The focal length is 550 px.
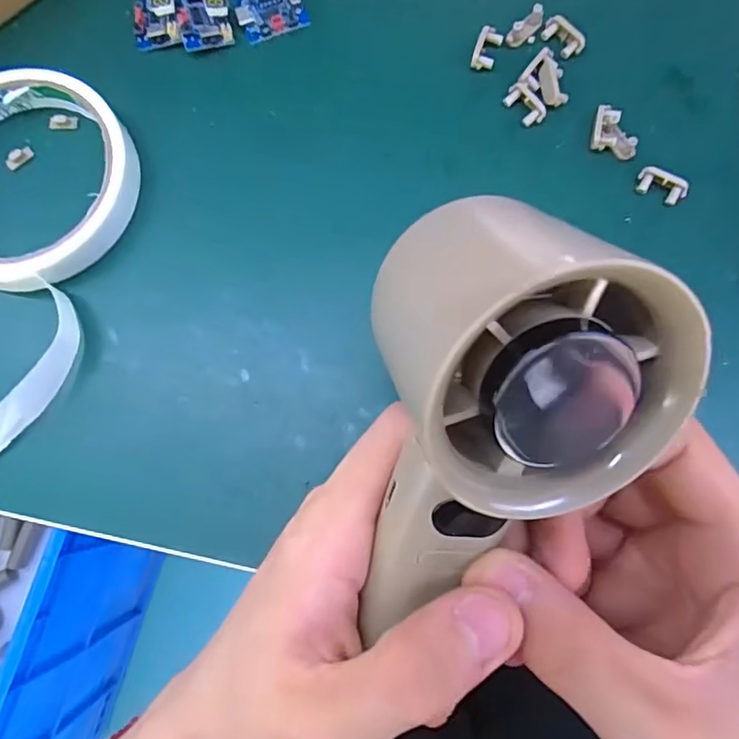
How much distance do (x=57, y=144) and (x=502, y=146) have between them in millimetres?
196

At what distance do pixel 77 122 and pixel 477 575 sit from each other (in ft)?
0.81

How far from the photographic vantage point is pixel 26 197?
0.795 ft

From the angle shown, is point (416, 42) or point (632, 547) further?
point (416, 42)

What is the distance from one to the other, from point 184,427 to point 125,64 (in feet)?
0.56

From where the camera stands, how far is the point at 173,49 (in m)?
0.24

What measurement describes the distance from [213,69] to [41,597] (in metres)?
0.56

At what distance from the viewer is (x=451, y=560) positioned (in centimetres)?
14.0

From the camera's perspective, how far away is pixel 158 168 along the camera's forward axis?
0.24m

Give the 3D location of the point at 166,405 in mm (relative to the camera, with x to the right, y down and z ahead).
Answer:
(-81, 14, 217)

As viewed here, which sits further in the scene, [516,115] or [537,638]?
[516,115]

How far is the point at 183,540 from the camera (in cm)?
20.8

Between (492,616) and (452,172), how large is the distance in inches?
6.96

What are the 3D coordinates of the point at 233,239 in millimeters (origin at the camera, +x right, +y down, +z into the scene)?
(-59, -56, 236)

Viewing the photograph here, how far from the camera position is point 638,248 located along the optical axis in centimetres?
22.4

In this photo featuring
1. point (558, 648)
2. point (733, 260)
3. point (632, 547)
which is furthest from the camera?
point (733, 260)

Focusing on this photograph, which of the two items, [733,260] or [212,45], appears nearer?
[733,260]

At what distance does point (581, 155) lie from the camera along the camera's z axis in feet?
0.75

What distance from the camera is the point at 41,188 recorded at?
9.57 inches

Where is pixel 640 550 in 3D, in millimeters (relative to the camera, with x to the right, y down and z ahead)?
(82, 55, 166)

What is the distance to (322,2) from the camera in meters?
0.24

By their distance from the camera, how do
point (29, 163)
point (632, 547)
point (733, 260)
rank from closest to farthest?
point (632, 547) < point (733, 260) < point (29, 163)

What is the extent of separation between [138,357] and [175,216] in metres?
0.06
